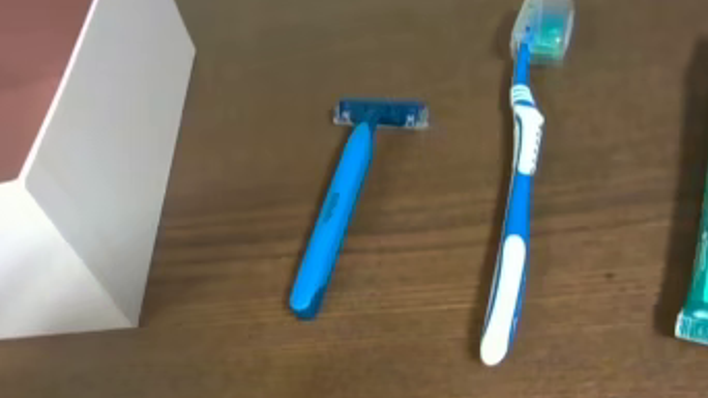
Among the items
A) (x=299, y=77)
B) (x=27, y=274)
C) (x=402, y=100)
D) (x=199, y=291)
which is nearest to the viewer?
(x=27, y=274)

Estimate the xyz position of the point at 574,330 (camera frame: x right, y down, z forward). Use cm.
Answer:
(7.2, 4.4, 24.0)

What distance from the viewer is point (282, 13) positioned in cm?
40.0

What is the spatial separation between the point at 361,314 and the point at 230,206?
3.37 inches

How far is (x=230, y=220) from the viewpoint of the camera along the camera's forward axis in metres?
0.299

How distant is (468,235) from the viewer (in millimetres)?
273

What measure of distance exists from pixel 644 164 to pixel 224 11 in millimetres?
257

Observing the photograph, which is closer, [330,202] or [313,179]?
[330,202]

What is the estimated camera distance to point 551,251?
26.2 centimetres

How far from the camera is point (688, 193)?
268 millimetres

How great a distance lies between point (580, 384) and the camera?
22.8 centimetres

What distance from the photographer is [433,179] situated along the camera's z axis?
0.966ft

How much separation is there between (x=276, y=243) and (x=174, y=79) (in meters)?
0.120

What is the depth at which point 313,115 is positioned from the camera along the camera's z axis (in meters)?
0.336

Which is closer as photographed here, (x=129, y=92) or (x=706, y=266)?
(x=706, y=266)

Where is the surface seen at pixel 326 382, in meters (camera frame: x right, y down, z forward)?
(-0.011, 0.065, 0.242)

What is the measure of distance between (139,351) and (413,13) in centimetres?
22.9

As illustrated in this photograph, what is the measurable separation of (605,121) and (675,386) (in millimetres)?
118

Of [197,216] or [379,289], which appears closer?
[379,289]

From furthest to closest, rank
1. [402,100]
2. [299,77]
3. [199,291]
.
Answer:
[299,77] → [402,100] → [199,291]

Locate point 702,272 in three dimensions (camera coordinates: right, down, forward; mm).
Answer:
(110, 24, 235)

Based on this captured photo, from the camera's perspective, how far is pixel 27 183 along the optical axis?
20.2cm

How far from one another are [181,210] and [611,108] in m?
0.193
